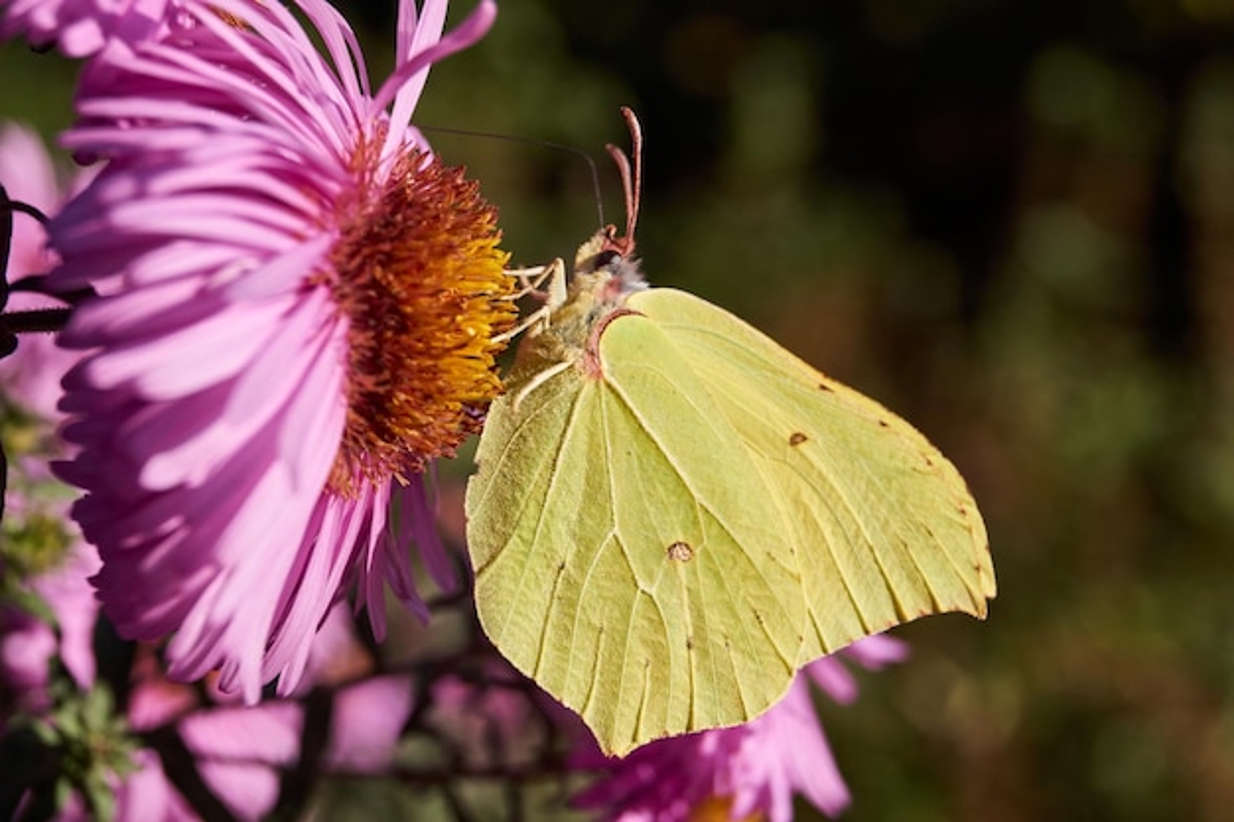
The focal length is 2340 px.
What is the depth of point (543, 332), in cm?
13.8
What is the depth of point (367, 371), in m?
0.123
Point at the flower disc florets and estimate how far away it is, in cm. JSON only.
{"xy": [418, 320], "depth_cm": 12.5}
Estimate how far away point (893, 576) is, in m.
0.136
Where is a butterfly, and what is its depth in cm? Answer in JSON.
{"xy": [696, 507], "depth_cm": 14.2}
